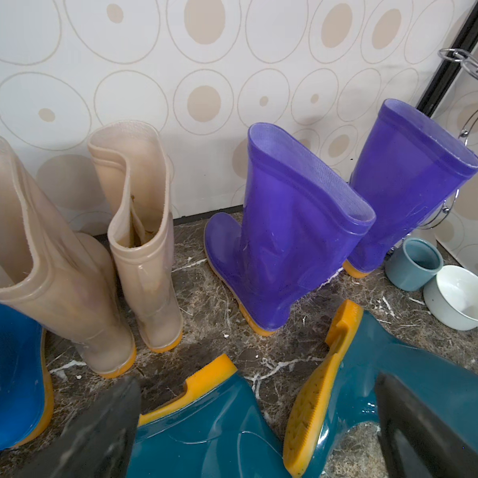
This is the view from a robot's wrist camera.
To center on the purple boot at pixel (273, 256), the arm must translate right.
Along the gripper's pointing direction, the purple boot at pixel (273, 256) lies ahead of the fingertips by 22 cm.
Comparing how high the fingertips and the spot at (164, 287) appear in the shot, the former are lower.
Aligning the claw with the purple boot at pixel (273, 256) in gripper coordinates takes 2 cm to the right and 8 cm down.
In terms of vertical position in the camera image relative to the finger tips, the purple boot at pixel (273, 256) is further up.
